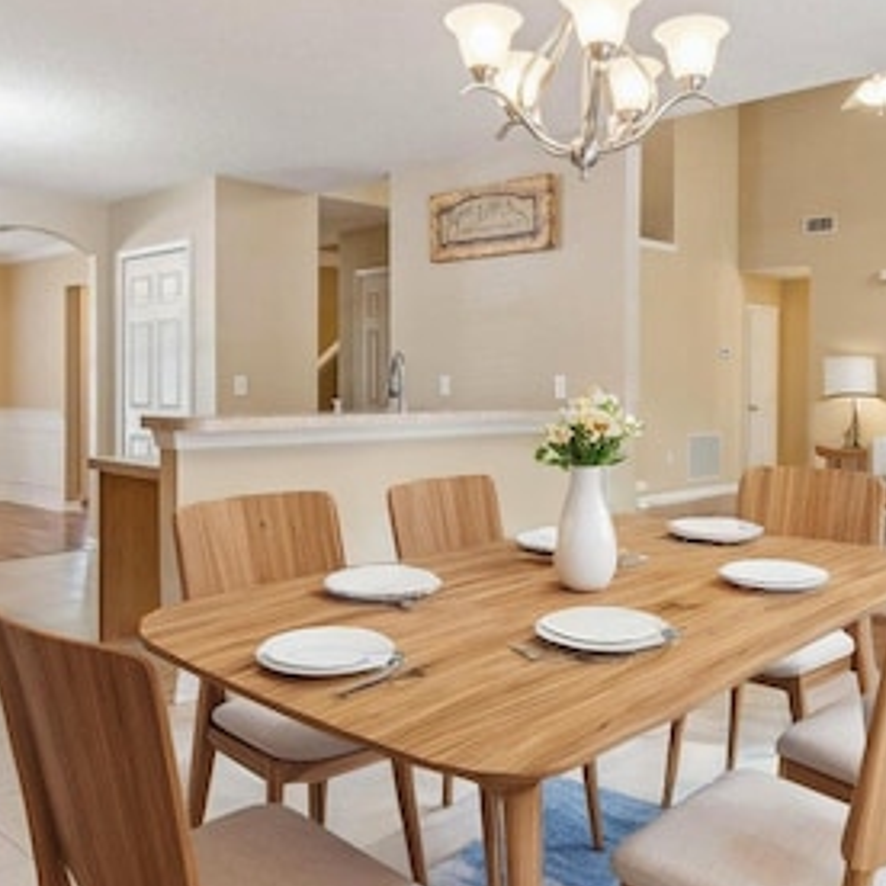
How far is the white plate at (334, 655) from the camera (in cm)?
149.2
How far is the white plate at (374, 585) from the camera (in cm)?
192.7
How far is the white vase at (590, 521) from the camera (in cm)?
195.3
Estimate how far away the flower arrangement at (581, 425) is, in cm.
194.4
